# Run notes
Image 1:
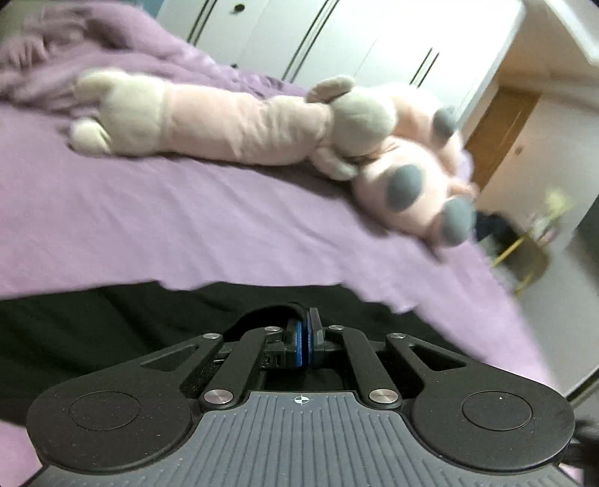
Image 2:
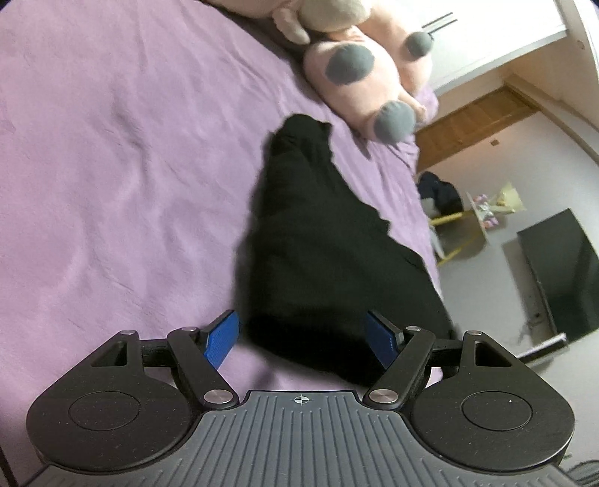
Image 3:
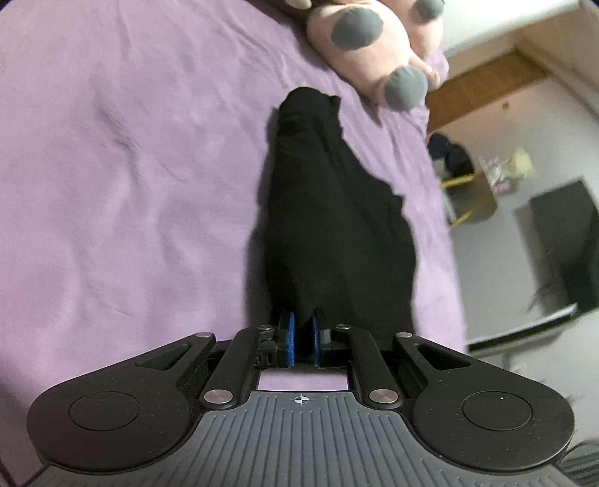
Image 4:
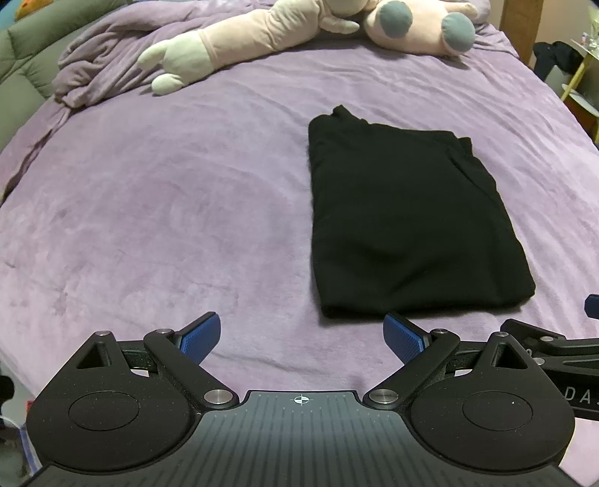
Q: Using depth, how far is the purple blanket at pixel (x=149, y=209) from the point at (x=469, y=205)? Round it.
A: The straight-line distance between the purple blanket at pixel (x=149, y=209) and the point at (x=469, y=205) is 38 cm.
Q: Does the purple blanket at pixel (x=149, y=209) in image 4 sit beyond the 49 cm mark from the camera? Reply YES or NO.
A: NO
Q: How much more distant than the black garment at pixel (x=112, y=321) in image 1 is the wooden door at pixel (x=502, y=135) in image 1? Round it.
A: Along the optical axis, the wooden door at pixel (x=502, y=135) in image 1 lies beyond the black garment at pixel (x=112, y=321) in image 1 by 241 cm.
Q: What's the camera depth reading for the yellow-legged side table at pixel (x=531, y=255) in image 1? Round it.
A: The yellow-legged side table at pixel (x=531, y=255) in image 1 appears at a camera distance of 175 cm.
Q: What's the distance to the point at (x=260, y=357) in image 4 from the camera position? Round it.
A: The point at (x=260, y=357) in image 4 sits 22 cm from the camera.
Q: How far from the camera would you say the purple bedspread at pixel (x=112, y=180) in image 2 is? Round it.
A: Relative to the camera, the purple bedspread at pixel (x=112, y=180) in image 2 sits at a depth of 15 cm.
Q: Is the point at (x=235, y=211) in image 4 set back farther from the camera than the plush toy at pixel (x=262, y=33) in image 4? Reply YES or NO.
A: NO
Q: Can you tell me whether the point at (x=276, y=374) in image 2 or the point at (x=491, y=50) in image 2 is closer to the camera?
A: Of the point at (x=491, y=50) in image 2 and the point at (x=276, y=374) in image 2, the one nearer the lens is the point at (x=276, y=374) in image 2.
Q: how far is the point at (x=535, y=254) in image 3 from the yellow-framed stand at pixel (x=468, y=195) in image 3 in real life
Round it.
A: The segment joining the yellow-framed stand at pixel (x=468, y=195) in image 3 and the point at (x=535, y=254) in image 3 has a length of 81 cm.
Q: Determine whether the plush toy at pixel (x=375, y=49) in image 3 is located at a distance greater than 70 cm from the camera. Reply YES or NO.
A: NO
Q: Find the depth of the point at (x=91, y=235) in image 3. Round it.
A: Seen from the camera, the point at (x=91, y=235) in image 3 lies at a depth of 12 cm.
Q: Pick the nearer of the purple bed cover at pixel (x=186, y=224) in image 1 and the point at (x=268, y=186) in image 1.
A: The purple bed cover at pixel (x=186, y=224) in image 1 and the point at (x=268, y=186) in image 1 differ in depth, and the closer of them is the purple bed cover at pixel (x=186, y=224) in image 1.
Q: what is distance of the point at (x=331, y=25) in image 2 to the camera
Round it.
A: From the lens, the point at (x=331, y=25) in image 2 is about 45 cm away.
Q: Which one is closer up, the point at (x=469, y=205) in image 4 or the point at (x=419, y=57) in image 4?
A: Comparing the point at (x=469, y=205) in image 4 with the point at (x=419, y=57) in image 4, the nearer to the camera is the point at (x=469, y=205) in image 4.
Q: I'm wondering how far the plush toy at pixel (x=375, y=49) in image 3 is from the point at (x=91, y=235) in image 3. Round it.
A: A string stretched from the point at (x=91, y=235) in image 3 to the plush toy at pixel (x=375, y=49) in image 3 would measure 58 cm.
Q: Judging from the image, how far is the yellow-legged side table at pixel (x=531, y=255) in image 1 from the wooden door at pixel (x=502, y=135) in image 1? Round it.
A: In the real scene, the yellow-legged side table at pixel (x=531, y=255) in image 1 and the wooden door at pixel (x=502, y=135) in image 1 are separated by 176 cm, point to point.
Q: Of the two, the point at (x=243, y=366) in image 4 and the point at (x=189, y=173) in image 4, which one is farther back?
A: Of the point at (x=243, y=366) in image 4 and the point at (x=189, y=173) in image 4, the camera is farther from the point at (x=189, y=173) in image 4.
